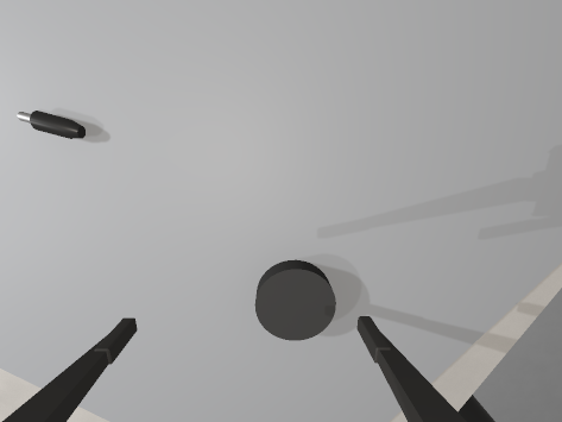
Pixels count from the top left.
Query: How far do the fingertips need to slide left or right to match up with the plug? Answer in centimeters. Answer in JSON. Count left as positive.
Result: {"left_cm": 12.0}
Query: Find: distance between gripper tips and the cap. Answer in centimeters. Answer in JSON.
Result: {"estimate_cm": 6.9}
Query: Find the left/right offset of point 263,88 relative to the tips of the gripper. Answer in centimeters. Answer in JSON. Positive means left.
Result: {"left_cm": -0.7}
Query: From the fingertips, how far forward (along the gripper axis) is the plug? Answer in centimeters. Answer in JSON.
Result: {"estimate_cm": 6.7}
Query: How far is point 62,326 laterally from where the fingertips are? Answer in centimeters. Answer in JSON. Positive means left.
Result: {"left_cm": 15.7}
